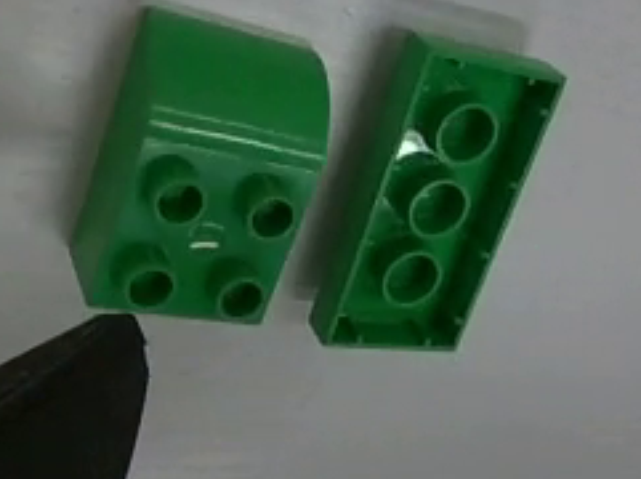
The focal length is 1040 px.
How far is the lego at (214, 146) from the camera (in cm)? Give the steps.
Physical size ~ 5.0 cm
Endpoints: (162, 314), (251, 30)
Size in the image = sqrt((251 - 162)**2 + (314 - 30)**2) = 298 px
Distance = focal length * physical size / size in the image = 1040 * 5.0 / 298 = 17.4 cm
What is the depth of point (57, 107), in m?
0.170
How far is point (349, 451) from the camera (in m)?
0.240
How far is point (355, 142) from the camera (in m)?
0.199
